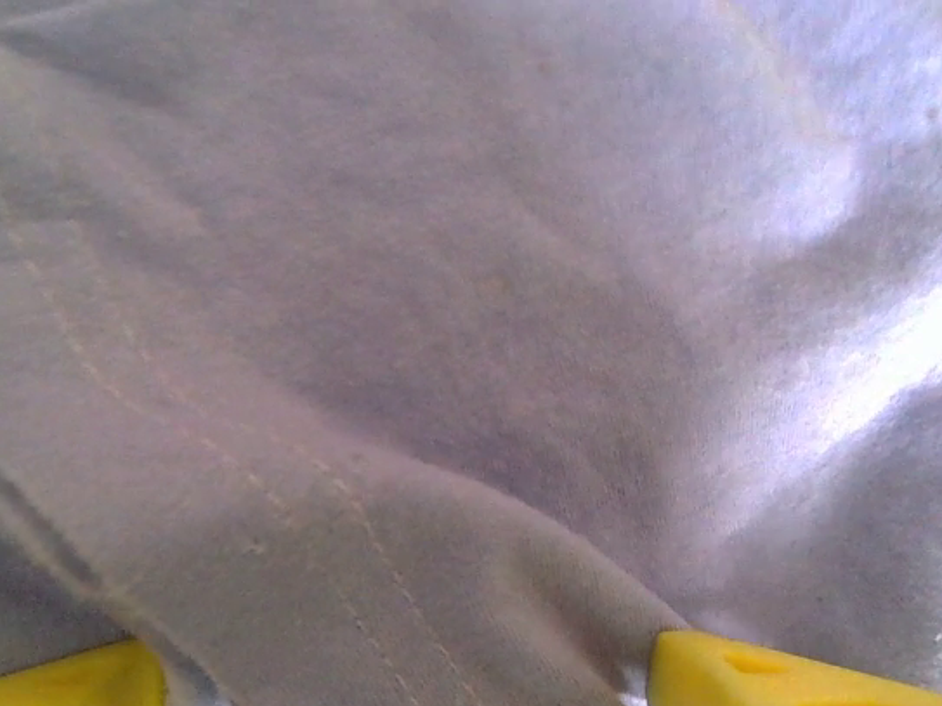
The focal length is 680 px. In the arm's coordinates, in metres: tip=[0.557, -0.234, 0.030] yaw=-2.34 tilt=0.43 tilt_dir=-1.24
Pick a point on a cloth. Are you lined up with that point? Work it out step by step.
Cloth: at (389, 359)
Going straight down, the gripper lands at: (414, 664)
Offset right in the image ≈ -0.001 m
Offset up in the image ≈ 0.042 m
Image right, in the arm's axes = (cos(yaw), sin(yaw)) = (cos(-2.34), sin(-2.34)) = (-0.696, -0.718)
Image up, in the arm's axes = (-sin(yaw), cos(yaw)) = (0.718, -0.696)
Move = offset right · image right + offset up · image up = -0.001 · (-0.696, -0.718) + 0.042 · (0.718, -0.696) = (0.031, -0.029) m
Target = tip + move = (0.557, -0.234) + (0.031, -0.029) = (0.588, -0.263) m
Length of the move = √(0.031² + (-0.029)²) = 0.042 m
Lined up (within 0.02 m)? 0.042 ≥ 0.02, so no
